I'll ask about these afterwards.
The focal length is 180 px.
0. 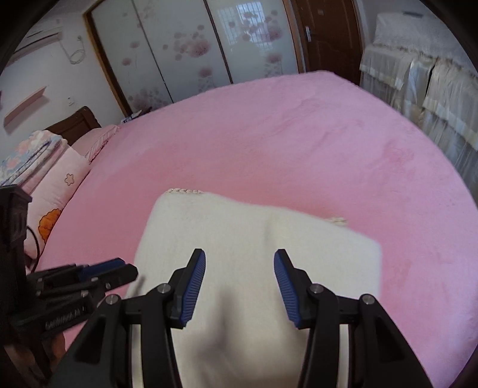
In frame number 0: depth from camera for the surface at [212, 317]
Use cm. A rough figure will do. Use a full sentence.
The distance from the camera to the surface at [212, 317] is 14 cm.

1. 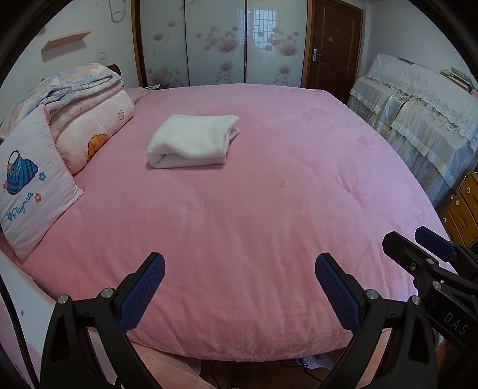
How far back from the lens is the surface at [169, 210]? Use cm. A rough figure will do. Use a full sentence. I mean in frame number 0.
From the lens, the surface at [169, 210] is about 24 cm away.

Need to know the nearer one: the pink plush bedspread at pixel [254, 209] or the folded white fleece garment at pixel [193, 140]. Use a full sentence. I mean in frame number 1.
Between the pink plush bedspread at pixel [254, 209] and the folded white fleece garment at pixel [193, 140], the one more in the foreground is the pink plush bedspread.

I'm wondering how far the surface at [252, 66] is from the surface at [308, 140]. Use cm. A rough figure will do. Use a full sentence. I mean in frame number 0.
The direct distance between the surface at [308, 140] and the surface at [252, 66] works out to 158 cm.

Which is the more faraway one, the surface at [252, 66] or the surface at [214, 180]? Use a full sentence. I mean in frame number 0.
Of the surface at [252, 66] and the surface at [214, 180], the more distant from the viewpoint is the surface at [252, 66].

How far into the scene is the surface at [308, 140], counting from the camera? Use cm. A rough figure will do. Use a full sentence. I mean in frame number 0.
Measured from the camera, the surface at [308, 140] is 39 cm away.

